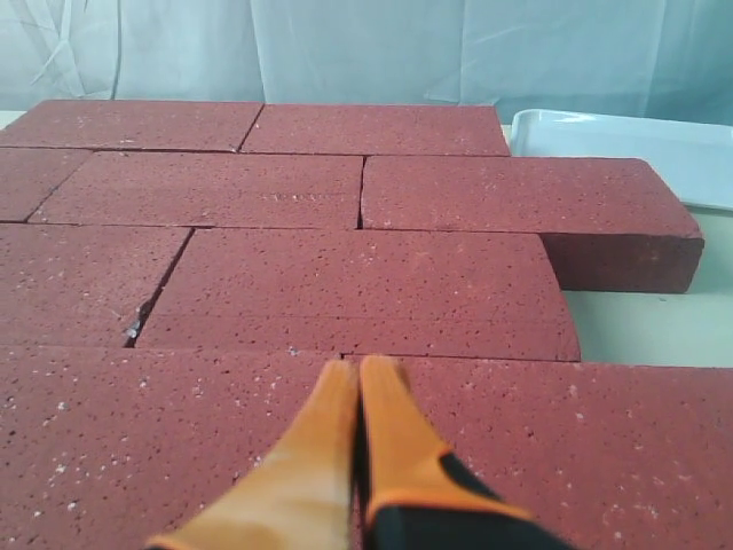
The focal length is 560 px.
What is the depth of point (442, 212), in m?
0.412
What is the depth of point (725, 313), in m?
0.396
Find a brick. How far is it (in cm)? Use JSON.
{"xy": [614, 228], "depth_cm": 39.3}
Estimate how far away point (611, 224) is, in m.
0.397
